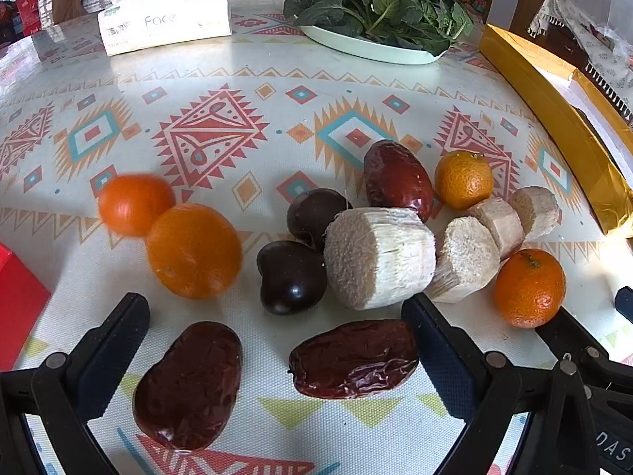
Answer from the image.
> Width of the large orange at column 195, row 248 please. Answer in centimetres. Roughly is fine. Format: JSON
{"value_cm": 3}
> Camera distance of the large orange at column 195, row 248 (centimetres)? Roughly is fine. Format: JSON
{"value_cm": 9}
